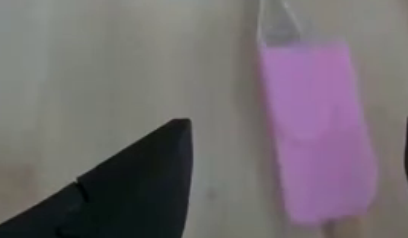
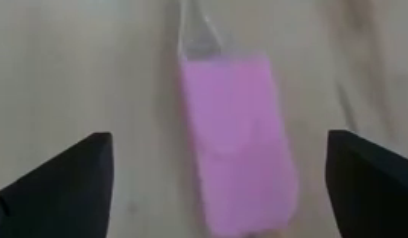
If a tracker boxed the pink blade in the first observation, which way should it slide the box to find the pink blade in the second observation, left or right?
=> left
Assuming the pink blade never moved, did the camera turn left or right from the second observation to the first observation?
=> left
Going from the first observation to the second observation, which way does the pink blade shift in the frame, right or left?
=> left
